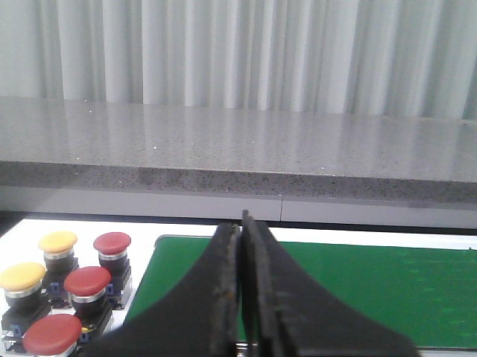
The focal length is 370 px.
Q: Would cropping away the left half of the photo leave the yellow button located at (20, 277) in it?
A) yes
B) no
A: B)
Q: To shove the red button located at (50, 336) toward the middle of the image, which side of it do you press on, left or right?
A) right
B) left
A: B)
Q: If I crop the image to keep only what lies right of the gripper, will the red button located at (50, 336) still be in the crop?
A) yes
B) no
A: B)
